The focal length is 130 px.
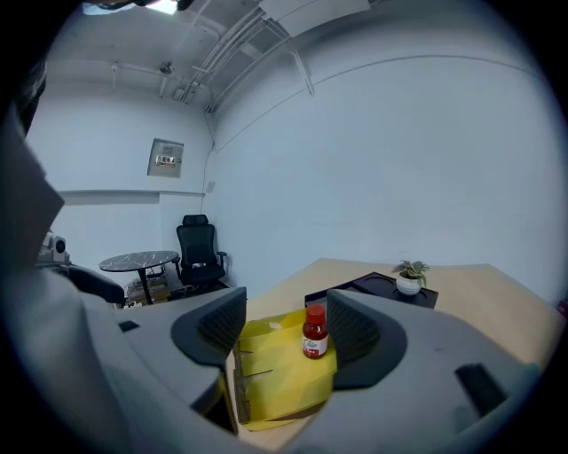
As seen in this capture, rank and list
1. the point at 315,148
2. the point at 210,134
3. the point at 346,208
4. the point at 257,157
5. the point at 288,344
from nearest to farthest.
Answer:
the point at 288,344, the point at 346,208, the point at 315,148, the point at 257,157, the point at 210,134

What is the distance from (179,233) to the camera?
1556mm

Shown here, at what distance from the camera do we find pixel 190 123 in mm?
1635

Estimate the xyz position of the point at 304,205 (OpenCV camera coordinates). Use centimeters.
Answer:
(15.2, -14.1, 95.9)

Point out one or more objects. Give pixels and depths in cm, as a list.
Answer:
- bottle [313, 332]: 18.3 cm

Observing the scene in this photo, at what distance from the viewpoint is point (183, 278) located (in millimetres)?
1225

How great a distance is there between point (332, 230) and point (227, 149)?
5.702ft

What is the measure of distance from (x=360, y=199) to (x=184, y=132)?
101.95 inches

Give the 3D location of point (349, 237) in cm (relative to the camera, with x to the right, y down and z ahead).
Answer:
(40.3, 7.8, 77.7)

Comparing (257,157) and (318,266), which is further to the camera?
(257,157)

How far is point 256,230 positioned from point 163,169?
66.46 inches

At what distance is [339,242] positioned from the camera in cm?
81.6

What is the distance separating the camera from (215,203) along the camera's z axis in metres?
1.906

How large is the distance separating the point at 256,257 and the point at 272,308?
1.003 m

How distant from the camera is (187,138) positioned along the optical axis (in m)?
1.650

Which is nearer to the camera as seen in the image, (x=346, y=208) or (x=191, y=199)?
(x=346, y=208)

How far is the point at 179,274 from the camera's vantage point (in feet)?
4.284

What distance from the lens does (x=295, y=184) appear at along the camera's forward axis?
1003 millimetres
